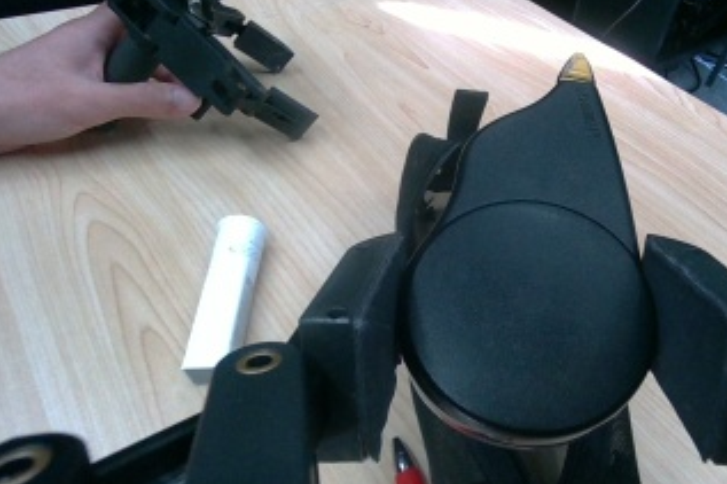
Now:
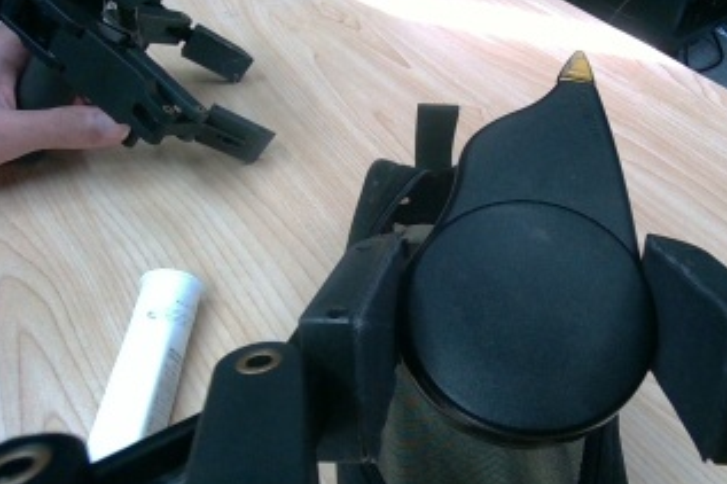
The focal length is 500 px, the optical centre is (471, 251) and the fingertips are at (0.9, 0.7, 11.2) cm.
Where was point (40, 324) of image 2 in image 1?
[128, 259]
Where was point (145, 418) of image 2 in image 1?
[233, 330]
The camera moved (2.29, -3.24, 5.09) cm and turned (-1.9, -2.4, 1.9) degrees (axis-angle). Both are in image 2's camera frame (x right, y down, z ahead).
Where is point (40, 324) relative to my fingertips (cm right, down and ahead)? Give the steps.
In image 1: (128, 259)
Lens distortion: small
With the camera's turn undone = (128, 259) rotated by (1.9, 2.4, -1.9) degrees = (158, 253)
Shift in x = 158 - 40 = 118 px
Pixels from centre = 158 - 471 = -313 px
Depth = (focal length · move right - pixels from centre · move ahead) / shift = (500 · 2.29 - (-313) · 5.09) / 118 = (1145 - (-1593.17)) / 118 = 2738.17 / 118 = 23.2 cm
Right of the camera ≈ -20.2 cm
Down from the camera ≈ 3.4 cm
From the fingertips = (right, down, depth) - fingertips = (-20.2, 3.4, 23.2) - (0.9, 0.7, 11.2) = (-21.1, 2.7, 12.0) cm
Would the fingertips close on that exact spot? no
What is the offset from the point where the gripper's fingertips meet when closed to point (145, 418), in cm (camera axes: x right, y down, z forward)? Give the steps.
In image 1: (233, 330)
Lens distortion: small
With the camera's turn undone = (233, 330) rotated by (1.9, 2.4, -1.9) degrees = (262, 319)
Shift in x = 262 - 145 = 117 px
Pixels from centre = 262 - 471 = -209 px
Depth = (focal length · move right - pixels from centre · move ahead) / shift = (500 · 2.29 - (-209) · 5.09) / 117 = (1145 - (-1063.81)) / 117 = 2208.81 / 117 = 18.9 cm
Right of the camera ≈ -12.5 cm
Down from the camera ≈ 6.4 cm
From the fingertips = (right, down, depth) - fingertips = (-12.5, 6.4, 18.9) - (0.9, 0.7, 11.2) = (-13.4, 5.7, 7.7) cm
Would the fingertips close on that exact spot? no
